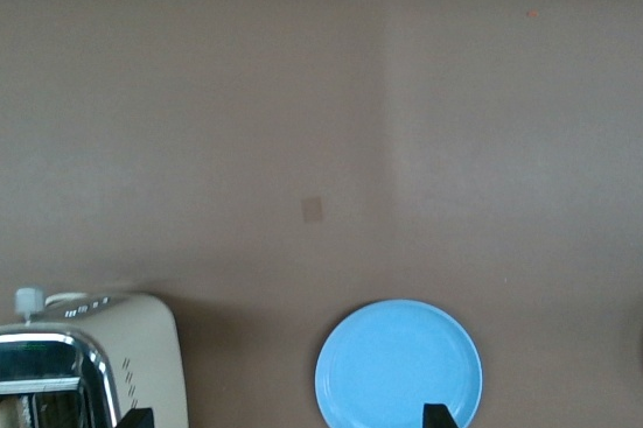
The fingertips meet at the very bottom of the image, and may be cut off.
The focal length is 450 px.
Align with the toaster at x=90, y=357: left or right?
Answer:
Left.
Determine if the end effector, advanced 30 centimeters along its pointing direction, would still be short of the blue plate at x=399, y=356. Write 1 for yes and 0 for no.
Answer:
1
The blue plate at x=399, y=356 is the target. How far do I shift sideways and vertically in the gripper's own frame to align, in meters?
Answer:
Right 0.105 meters / down 0.106 meters.
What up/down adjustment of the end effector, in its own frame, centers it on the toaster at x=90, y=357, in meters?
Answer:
Down 0.051 meters.
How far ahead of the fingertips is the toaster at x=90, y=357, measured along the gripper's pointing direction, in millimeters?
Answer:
210 millimeters.
